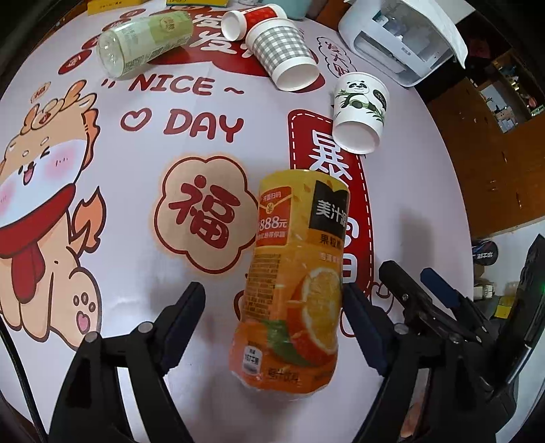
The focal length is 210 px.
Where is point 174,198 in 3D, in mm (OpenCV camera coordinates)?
(-70, -24, 141)

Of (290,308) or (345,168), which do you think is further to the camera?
(345,168)

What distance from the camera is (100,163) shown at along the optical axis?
0.400 ft

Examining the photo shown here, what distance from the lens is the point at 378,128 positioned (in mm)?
174

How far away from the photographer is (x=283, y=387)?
8.1 cm

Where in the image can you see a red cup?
[250, 18]

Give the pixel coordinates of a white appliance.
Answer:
(405, 37)

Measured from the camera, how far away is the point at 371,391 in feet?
0.540

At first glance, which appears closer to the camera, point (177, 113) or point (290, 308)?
point (290, 308)

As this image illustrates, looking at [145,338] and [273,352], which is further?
[273,352]

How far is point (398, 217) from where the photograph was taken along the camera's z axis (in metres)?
0.230

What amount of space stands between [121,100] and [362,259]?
29.1 cm

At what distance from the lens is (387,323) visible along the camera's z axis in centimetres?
7.4

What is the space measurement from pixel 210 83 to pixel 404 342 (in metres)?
0.258

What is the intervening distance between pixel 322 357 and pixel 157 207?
0.142m

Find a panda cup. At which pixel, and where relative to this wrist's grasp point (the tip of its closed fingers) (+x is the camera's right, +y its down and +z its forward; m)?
(360, 111), offset (0.089, -0.154, 0.039)

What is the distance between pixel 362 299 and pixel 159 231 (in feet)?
0.439

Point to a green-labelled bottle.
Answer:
(143,42)

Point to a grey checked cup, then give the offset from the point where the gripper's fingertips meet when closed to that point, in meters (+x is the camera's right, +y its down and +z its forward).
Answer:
(282, 55), offset (0.012, -0.219, 0.031)

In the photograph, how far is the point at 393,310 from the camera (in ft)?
0.644

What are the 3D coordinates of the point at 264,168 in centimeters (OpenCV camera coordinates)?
(-0.5, -5.4, 17.4)

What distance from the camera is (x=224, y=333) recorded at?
0.133m

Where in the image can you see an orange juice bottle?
(296, 283)
